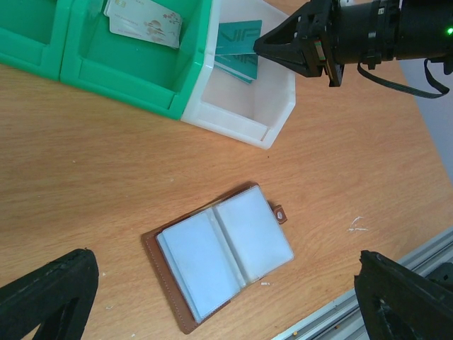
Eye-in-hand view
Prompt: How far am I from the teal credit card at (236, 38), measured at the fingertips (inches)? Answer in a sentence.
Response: The Euclidean distance from the gripper fingertips to the teal credit card at (236, 38) is 13.9 in.

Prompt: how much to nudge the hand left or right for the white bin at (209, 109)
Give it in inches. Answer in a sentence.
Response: The TCP must translate sideways to align with the white bin at (209, 109), by 0.8 in to the left.

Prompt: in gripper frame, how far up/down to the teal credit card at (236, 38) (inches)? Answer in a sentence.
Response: For the arm to point straight at the teal credit card at (236, 38), its up/down shift in gripper coordinates is 2.6 in up.

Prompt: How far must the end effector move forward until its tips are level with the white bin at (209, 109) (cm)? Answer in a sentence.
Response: Moving straight along its axis, the tool tip reaches the level of the white bin at (209, 109) after 23.3 cm.

